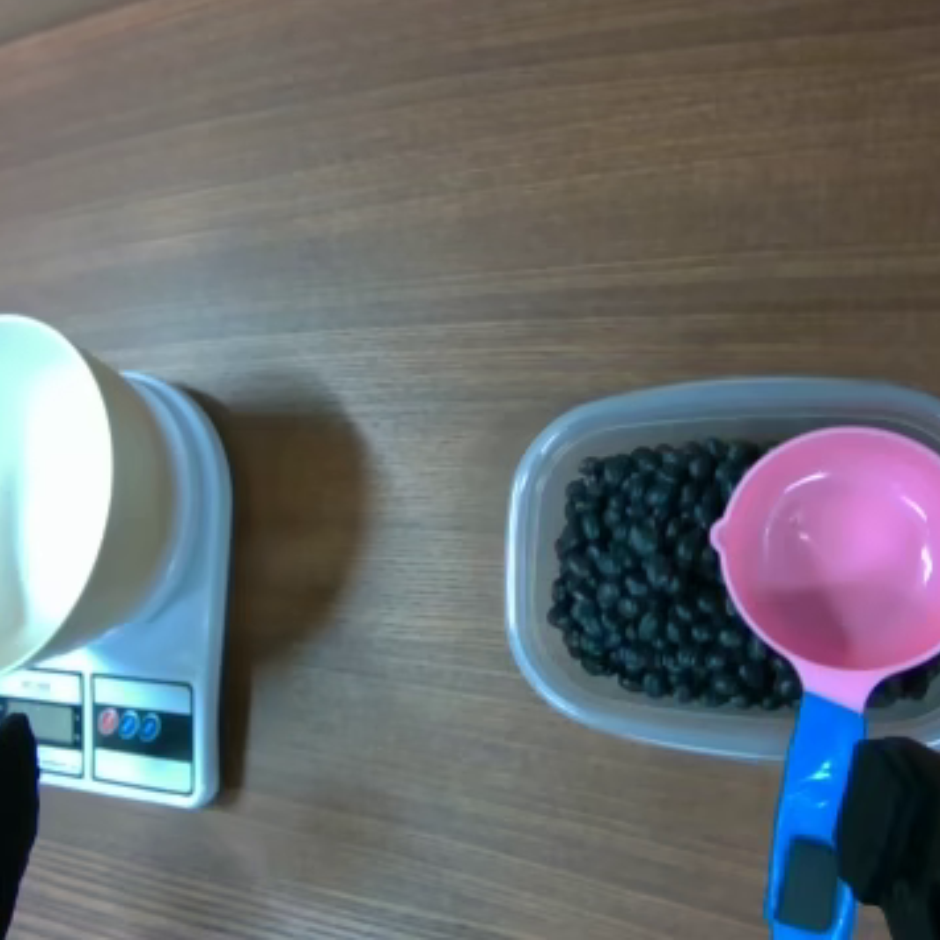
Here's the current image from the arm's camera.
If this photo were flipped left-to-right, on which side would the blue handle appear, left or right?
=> left
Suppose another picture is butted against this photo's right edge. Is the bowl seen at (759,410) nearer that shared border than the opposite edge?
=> yes
